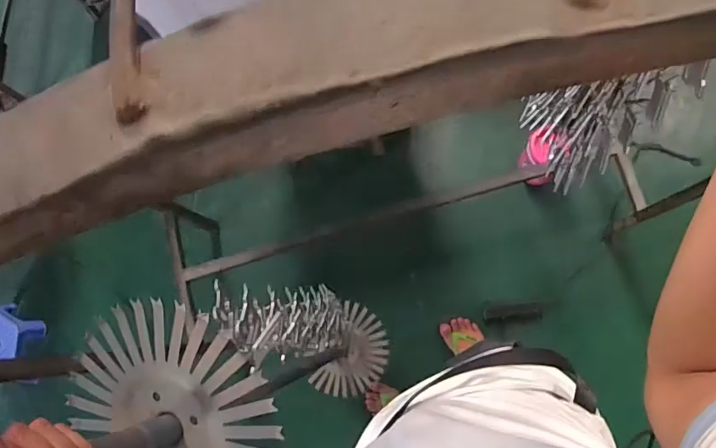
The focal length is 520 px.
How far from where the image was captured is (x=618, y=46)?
0.103 m

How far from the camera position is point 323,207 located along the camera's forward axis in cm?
161.6

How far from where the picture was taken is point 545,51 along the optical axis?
0.331 ft

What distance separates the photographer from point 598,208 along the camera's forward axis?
1.489 m

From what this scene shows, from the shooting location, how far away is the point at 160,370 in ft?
1.304
